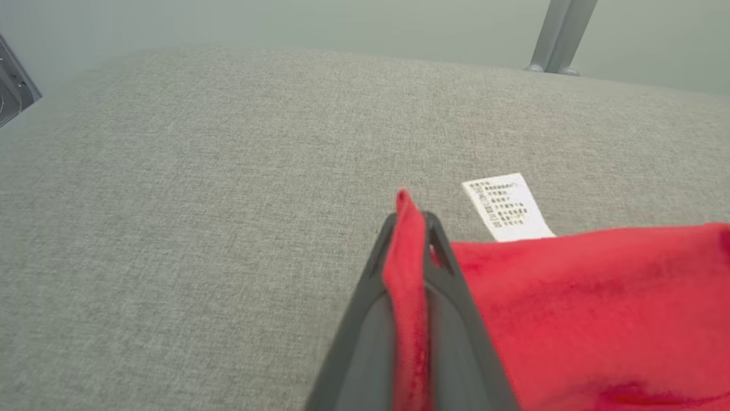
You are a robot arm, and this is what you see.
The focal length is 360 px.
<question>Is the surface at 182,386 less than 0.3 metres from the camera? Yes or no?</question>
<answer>yes</answer>
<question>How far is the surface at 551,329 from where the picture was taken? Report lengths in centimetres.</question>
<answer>11.9 centimetres</answer>
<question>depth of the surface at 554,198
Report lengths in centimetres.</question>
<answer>18.7 centimetres</answer>
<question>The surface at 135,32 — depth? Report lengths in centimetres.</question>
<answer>63.3 centimetres</answer>
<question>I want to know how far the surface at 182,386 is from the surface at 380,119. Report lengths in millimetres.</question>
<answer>180 millimetres</answer>
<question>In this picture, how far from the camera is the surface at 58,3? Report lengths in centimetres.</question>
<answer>60.9 centimetres</answer>
